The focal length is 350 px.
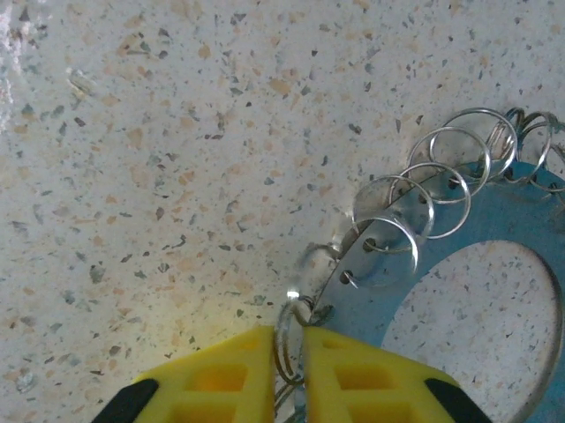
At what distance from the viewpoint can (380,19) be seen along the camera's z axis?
0.09 meters

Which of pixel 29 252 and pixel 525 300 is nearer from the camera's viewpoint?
pixel 29 252

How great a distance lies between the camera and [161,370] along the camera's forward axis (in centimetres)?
6.8

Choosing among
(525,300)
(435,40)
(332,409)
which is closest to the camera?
(332,409)

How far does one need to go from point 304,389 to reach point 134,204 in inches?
2.87

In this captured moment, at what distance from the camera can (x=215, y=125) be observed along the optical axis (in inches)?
3.36

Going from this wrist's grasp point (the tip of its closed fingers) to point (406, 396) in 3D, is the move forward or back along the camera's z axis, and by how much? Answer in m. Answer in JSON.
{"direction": "back", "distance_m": 0.034}

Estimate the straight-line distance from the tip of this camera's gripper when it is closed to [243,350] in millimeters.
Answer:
20

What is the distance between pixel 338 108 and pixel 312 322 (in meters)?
0.06

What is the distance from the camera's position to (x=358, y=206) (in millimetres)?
101

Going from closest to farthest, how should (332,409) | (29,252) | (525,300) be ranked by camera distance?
(332,409) < (29,252) < (525,300)

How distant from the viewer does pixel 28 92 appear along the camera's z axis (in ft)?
0.24

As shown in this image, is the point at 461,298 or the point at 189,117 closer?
the point at 189,117

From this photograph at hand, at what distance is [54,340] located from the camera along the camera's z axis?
8.1cm

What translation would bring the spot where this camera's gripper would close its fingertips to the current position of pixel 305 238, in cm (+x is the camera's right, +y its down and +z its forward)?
(0.5, -2.8, 0.5)

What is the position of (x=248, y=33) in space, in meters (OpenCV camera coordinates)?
(-0.009, -0.044, 0.084)

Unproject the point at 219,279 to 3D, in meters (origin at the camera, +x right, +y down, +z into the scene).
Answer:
(-0.017, 0.017, 0.092)

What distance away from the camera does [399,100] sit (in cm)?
10.0

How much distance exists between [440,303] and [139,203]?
0.328ft

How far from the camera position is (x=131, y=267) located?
8.4 centimetres

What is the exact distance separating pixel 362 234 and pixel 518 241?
6.5 cm

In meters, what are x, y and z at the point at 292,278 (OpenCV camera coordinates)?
(0.003, 0.018, 0.098)

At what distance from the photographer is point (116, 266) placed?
0.08 metres

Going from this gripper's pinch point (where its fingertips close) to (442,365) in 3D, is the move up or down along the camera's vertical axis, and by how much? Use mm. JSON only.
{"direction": "down", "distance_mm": 19}

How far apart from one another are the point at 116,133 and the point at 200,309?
48 millimetres
